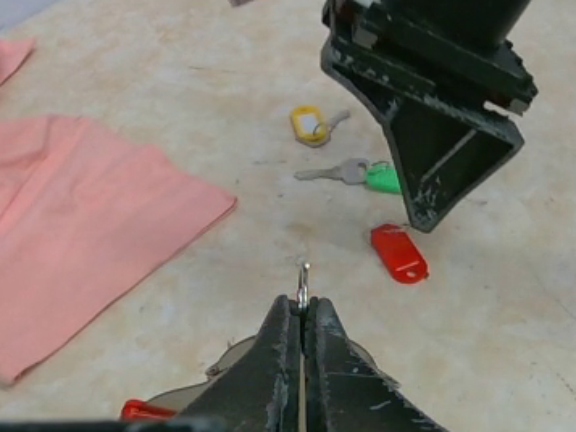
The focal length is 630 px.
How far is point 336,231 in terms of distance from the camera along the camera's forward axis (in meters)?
0.40

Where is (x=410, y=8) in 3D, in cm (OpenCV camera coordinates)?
(5.1, -8.6, 26.3)

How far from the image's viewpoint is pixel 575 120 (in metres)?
0.47

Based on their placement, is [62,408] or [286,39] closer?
[62,408]

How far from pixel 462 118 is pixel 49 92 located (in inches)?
15.92

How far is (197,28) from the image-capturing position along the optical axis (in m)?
0.63

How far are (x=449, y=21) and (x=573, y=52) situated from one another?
1.102 ft

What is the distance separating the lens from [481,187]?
419mm

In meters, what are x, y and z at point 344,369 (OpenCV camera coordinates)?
(0.009, 0.025, 0.101)

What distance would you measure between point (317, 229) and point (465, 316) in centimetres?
11.0

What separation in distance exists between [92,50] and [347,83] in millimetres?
409

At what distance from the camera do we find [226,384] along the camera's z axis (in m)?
0.10

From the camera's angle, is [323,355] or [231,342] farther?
[231,342]

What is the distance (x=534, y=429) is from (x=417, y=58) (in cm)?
17.9

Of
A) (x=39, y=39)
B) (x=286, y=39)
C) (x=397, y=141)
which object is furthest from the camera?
(x=39, y=39)

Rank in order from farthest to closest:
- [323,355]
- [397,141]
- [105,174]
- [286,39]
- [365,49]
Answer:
[286,39], [105,174], [397,141], [365,49], [323,355]

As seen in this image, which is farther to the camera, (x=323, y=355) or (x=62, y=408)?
(x=62, y=408)

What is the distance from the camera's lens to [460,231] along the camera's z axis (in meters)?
0.39

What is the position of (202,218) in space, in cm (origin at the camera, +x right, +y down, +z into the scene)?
(-5.6, 0.2, 41.5)

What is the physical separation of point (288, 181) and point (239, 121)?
8.7 cm

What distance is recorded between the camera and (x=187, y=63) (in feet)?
1.90

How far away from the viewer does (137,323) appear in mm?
357

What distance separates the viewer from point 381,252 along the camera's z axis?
14.83 inches
